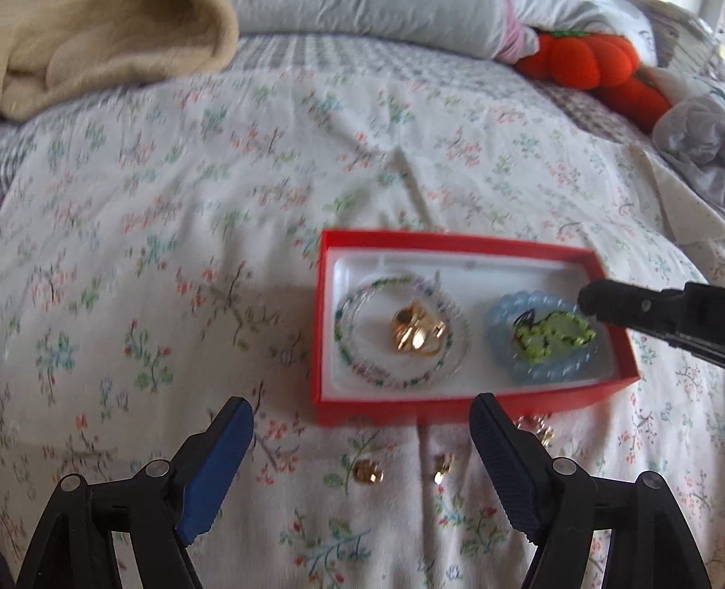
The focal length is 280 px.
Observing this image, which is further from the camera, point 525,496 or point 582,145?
point 582,145

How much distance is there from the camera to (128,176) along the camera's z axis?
27.6 centimetres

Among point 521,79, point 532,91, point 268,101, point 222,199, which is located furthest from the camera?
point 521,79

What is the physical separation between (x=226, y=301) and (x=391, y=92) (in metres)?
0.30

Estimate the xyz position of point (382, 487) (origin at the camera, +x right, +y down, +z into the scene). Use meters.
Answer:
(0.010, 0.097, 0.159)

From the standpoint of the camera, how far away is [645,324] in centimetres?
11.1

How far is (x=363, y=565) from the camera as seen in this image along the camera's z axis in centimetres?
13.3

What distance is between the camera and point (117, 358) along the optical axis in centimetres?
16.9

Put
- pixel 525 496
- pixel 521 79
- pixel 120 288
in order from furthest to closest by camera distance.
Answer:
pixel 521 79 → pixel 120 288 → pixel 525 496

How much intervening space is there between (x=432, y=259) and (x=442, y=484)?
0.13 m

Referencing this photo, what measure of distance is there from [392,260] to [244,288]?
9.8 centimetres

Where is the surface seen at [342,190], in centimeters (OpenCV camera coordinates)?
(-1.9, -10.0, 28.1)

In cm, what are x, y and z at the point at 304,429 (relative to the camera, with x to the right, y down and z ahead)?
(-3.2, 6.8, 17.1)

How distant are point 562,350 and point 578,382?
21 millimetres

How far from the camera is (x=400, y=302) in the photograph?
180 mm

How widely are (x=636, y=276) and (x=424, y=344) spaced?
27.6 cm

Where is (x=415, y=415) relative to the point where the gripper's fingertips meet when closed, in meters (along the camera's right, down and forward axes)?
(0.025, 0.017, 0.019)

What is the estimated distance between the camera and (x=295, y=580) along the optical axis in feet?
0.41

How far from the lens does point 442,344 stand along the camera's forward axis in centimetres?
16.5

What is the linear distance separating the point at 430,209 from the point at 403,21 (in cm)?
48.8

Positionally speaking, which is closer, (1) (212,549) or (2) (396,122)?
(1) (212,549)

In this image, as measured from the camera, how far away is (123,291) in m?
0.19

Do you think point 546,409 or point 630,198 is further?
point 630,198

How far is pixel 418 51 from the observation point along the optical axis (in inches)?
19.36

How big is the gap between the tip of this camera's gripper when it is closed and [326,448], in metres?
0.06

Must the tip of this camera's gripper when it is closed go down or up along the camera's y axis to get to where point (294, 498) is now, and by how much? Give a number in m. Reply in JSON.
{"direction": "down", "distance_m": 0.065}

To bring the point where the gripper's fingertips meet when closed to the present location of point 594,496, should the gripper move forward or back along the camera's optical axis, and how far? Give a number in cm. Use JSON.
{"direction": "back", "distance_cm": 7.7}
